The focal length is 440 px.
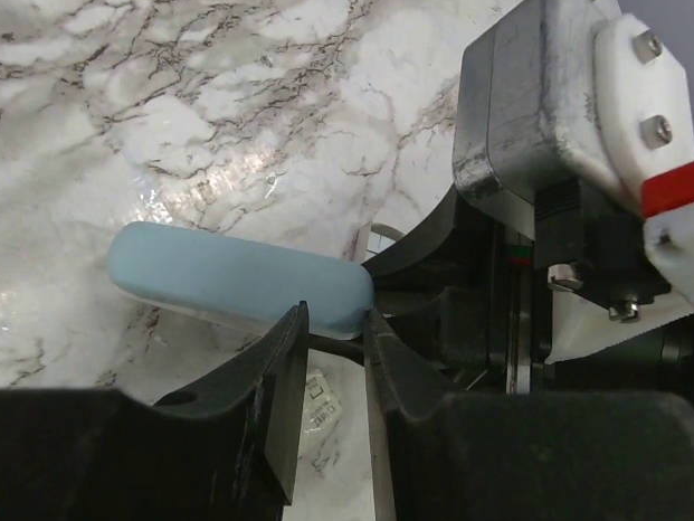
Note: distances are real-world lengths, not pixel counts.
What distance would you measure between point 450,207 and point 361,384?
149mm

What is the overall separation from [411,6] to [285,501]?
332 mm

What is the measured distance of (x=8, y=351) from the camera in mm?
172

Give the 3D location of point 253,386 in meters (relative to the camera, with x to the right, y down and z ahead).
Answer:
(-0.017, 0.023, 0.081)

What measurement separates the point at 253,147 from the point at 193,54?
5.5 cm

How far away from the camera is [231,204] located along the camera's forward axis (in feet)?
0.75

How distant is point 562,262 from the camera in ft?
0.25

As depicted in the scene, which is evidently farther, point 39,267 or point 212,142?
point 212,142

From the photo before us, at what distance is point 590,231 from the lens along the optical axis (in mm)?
73

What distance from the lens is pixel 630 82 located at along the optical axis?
0.07 metres

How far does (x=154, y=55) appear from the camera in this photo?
21.7cm

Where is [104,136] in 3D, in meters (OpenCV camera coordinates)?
(-0.111, -0.056, 0.200)

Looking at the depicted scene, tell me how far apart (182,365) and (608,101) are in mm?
196

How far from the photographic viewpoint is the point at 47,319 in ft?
0.59

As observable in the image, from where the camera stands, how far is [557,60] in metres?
0.07

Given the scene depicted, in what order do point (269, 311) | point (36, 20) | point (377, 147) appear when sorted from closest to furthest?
point (269, 311)
point (36, 20)
point (377, 147)

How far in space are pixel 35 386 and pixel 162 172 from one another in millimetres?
106

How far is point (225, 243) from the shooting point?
17.1cm

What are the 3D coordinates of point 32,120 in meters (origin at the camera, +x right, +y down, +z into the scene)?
(-0.133, -0.060, 0.186)

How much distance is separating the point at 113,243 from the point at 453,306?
0.14m

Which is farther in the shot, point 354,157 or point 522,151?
point 354,157

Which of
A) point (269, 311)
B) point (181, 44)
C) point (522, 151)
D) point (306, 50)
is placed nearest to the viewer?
point (522, 151)

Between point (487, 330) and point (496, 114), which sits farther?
point (487, 330)
